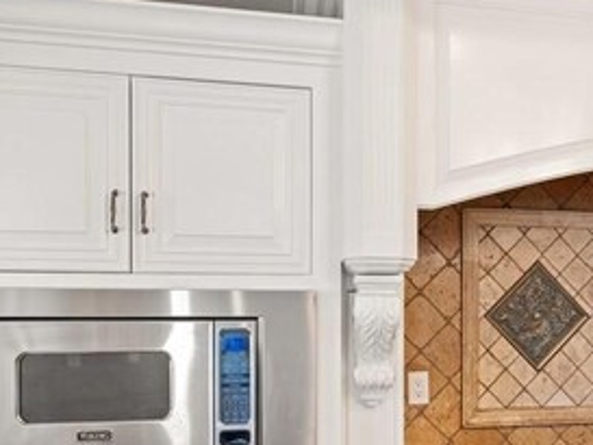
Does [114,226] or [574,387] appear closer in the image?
[114,226]

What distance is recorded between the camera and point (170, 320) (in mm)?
1809

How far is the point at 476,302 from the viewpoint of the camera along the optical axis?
97.5 inches

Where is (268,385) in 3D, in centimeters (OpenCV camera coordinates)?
(-7, 40, 180)

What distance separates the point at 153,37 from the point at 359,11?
0.49 m

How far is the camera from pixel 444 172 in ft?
6.16

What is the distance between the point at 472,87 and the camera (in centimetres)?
191

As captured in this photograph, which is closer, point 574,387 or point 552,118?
point 552,118

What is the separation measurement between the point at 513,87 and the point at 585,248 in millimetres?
895

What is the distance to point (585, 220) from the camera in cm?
255

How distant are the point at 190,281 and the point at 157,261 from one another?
0.28 ft

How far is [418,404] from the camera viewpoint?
7.93 ft

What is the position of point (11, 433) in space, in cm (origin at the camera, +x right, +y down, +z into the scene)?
(-63, 48, 176)

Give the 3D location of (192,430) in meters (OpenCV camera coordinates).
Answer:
(-0.25, 0.50, 1.78)

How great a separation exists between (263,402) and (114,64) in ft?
2.86

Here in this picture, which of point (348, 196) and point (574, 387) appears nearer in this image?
point (348, 196)

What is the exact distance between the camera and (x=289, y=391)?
5.93ft

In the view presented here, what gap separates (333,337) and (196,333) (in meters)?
0.33

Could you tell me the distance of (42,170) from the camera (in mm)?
1858

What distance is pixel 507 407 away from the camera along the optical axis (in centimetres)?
244

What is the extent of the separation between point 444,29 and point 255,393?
1.03m
